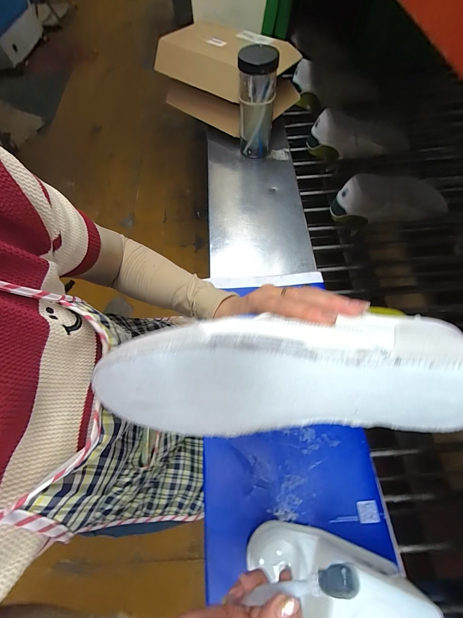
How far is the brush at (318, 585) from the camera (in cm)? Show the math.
Edges: (244, 595), (359, 586)
True size across the line of sight ≈ 9.5 cm
Apparent size = √((359 - 244)² + (595 - 586)²) = 115 px
Focal length ≈ 260 px
Depth = focal length · true size / apparent size = 260 · 9.5 / 115 = 21.5 cm
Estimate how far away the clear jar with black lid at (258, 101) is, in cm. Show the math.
Edges: (258, 44), (258, 159)
True size across the line of sight ≈ 28.4 cm
Apparent size = 159 - 44 = 115 px
Depth = focal length · true size / apparent size = 260 · 28.4 / 115 = 64.2 cm
